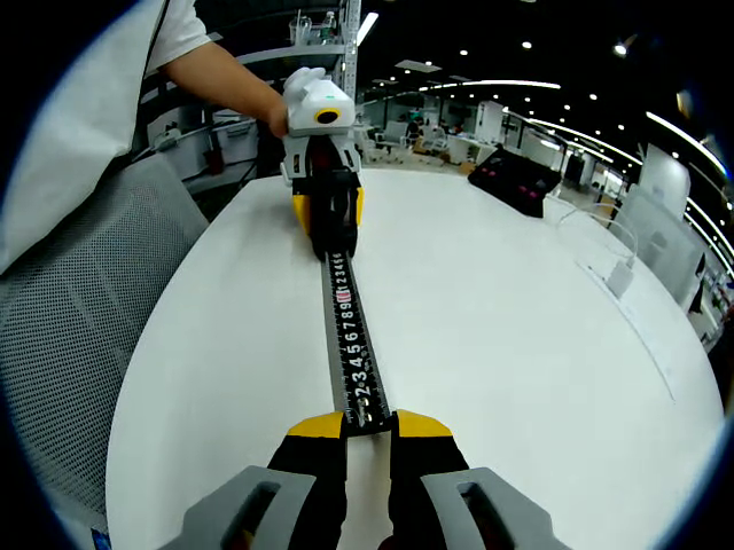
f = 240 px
Question: depth of the spot at x=330, y=211
Answer: It's 22.1 centimetres away.

Question: Estimate depth: pixel x=336, y=93.
Answer: I'd say 20.7 centimetres.

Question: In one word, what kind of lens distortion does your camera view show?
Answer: Fisheye

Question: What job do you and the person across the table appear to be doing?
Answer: Stretching out a measuring tape

Question: Estimate depth: the spot at x=350, y=343.
Answer: The camera is 15.7 centimetres from the spot at x=350, y=343.

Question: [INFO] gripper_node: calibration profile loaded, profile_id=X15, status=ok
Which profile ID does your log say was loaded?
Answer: Profile X15

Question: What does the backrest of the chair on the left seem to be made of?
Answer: It seems to be made of grey mesh fabric.

